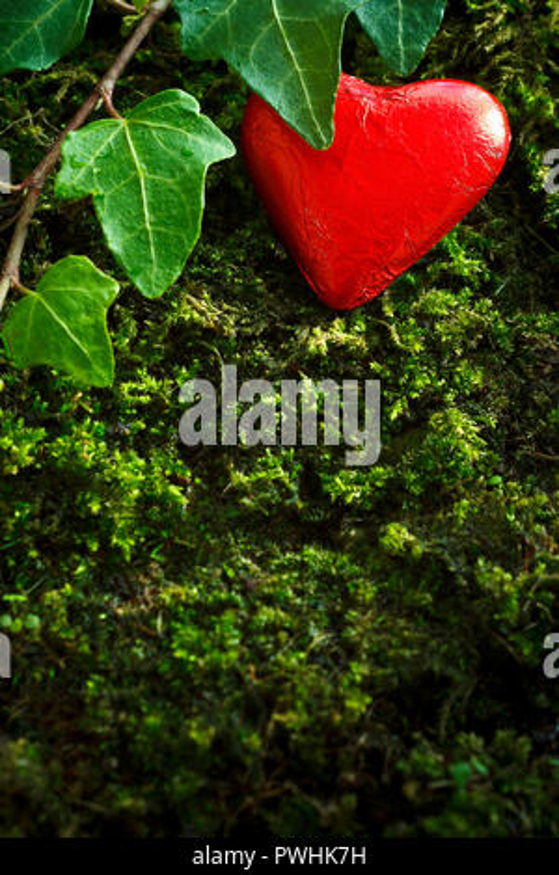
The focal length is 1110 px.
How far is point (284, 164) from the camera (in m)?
0.180
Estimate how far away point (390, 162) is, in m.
0.178
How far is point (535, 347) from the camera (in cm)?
19.1
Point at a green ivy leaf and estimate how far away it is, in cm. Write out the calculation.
Position in the image: (146, 183)
Edges: (140, 291), (151, 97)
Size in the image = √((151 - 140)² + (291 - 97)²) = 194 px
Real size ≈ 2.9 cm
Depth = focal length × real size / size in the image = 1110 × 2.9 / 194 = 16.6 cm
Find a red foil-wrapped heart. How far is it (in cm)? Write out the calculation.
Position in the image: (375, 179)
Edges: (276, 228), (505, 114)
Size in the image = √((505 - 276)² + (228 - 114)²) = 256 px
Real size ≈ 4.1 cm
Depth = focal length × real size / size in the image = 1110 × 4.1 / 256 = 17.8 cm
